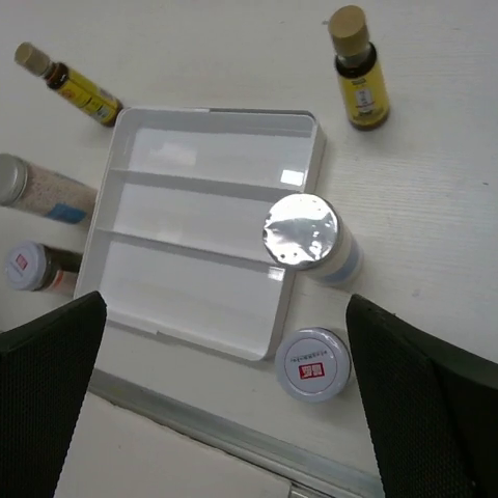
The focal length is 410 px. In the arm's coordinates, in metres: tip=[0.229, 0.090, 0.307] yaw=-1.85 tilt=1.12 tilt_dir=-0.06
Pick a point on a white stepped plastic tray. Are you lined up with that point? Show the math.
White stepped plastic tray: at (181, 267)
Where the gripper would land if lowered straight down: (352, 321)
Gap right in the image ≈ -0.205 m
Gap up in the image ≈ 0.066 m
Image right, in the arm's axes = (cos(yaw), sin(yaw)) = (cos(-1.85), sin(-1.85)) = (-0.276, -0.961)
Image up, in the arm's axes = (-sin(yaw), cos(yaw)) = (0.961, -0.276)
Move = gap right · image right + gap up · image up = -0.205 · (-0.276, -0.961) + 0.066 · (0.961, -0.276) = (0.120, 0.179) m
Target = tip + move = (0.229, 0.090) + (0.120, 0.179) = (0.349, 0.269) m
Distance to move = √(0.120² + 0.179²) = 0.216 m
Lined up (within 0.02 m)? 0.216 ≥ 0.02, so no
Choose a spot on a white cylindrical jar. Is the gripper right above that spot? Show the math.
White cylindrical jar: at (307, 238)
Where the gripper would land if lowered straight down: (352, 321)
Gap right in the image ≈ -0.008 m
Gap up in the image ≈ 0.056 m
Image right, in the arm's axes = (cos(yaw), sin(yaw)) = (cos(-1.85), sin(-1.85)) = (-0.276, -0.961)
Image up, in the arm's axes = (-sin(yaw), cos(yaw)) = (0.961, -0.276)
Move = gap right · image right + gap up · image up = -0.008 · (-0.276, -0.961) + 0.056 · (0.961, -0.276) = (0.056, -0.008) m
Target = tip + move = (0.229, 0.090) + (0.056, -0.008) = (0.285, 0.082) m
Distance to move = √(0.056² + (-0.008)²) = 0.057 m
Lined up (within 0.02 m)? 0.057 ≥ 0.02, so no
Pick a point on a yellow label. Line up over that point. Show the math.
Yellow label: at (364, 93)
Where the gripper would land if lowered straight down: (352, 321)
Gap right in the image ≈ 0.031 m
Gap up in the image ≈ 0.208 m
Image right, in the arm's axes = (cos(yaw), sin(yaw)) = (cos(-1.85), sin(-1.85)) = (-0.276, -0.961)
Image up, in the arm's axes = (-sin(yaw), cos(yaw)) = (0.961, -0.276)
Move = gap right · image right + gap up · image up = 0.031 · (-0.276, -0.961) + 0.208 · (0.961, -0.276) = (0.191, -0.087) m
Target = tip + move = (0.229, 0.090) + (0.191, -0.087) = (0.420, 0.003) m
Distance to move = √(0.191² + (-0.087)²) = 0.210 m
Lined up before the move (within 0.02 m)? 0.210 ≥ 0.02, so no
